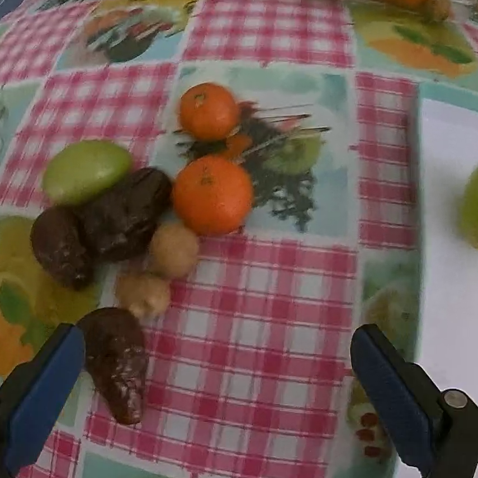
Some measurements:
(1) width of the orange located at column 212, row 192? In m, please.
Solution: Probably around 0.038 m.
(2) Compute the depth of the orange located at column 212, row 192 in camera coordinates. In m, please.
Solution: Its depth is about 0.154 m.
